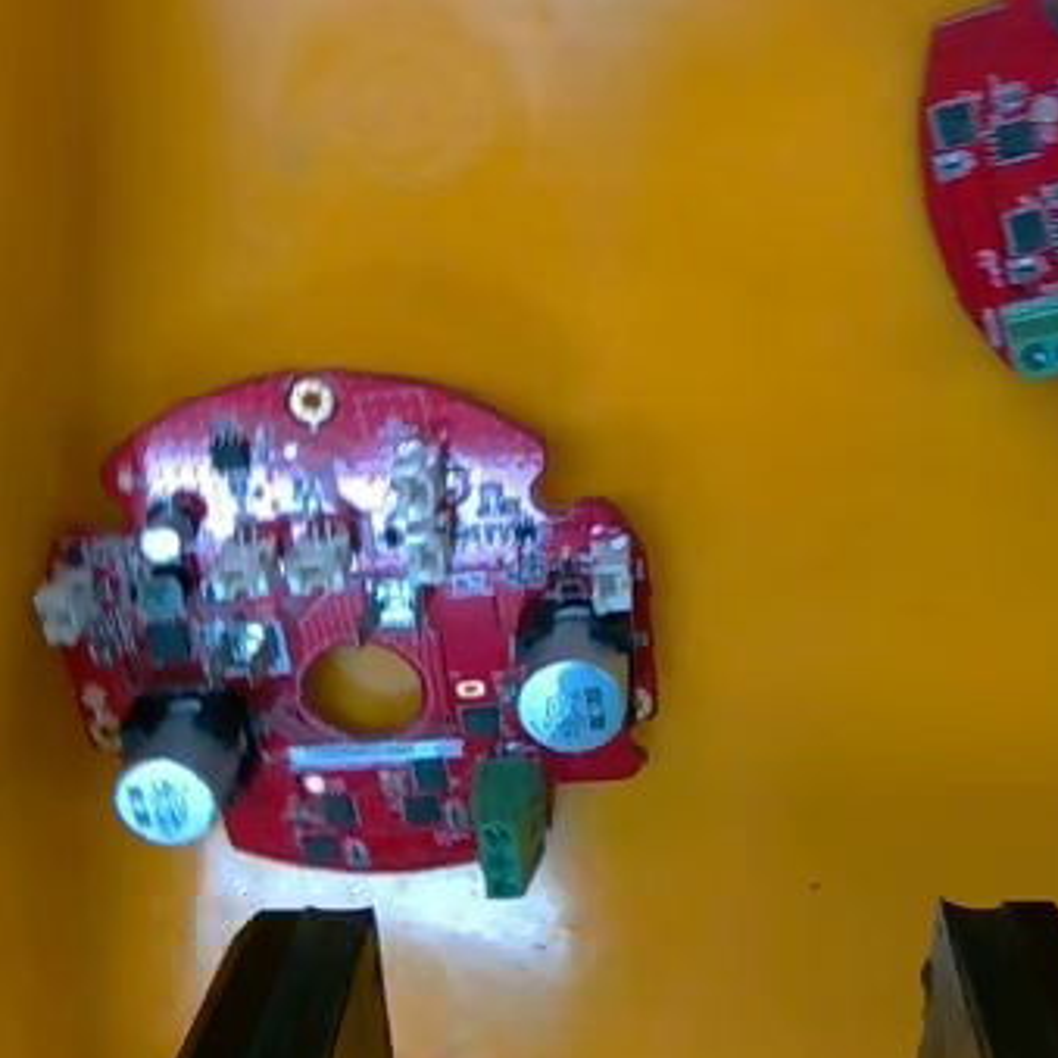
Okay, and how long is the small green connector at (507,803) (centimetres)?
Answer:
It's 2.1 cm long.
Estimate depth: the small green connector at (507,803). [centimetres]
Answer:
The camera is 19.0 cm from the small green connector at (507,803).
